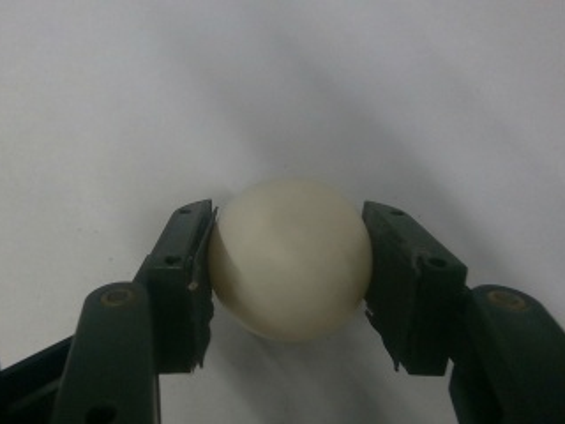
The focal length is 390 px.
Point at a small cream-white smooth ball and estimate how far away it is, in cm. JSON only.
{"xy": [290, 258], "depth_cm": 7.0}
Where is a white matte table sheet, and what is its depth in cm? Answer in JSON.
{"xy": [50, 106], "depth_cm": 12.8}
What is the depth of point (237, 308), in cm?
7.7
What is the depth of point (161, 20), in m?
0.13
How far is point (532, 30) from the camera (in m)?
0.14
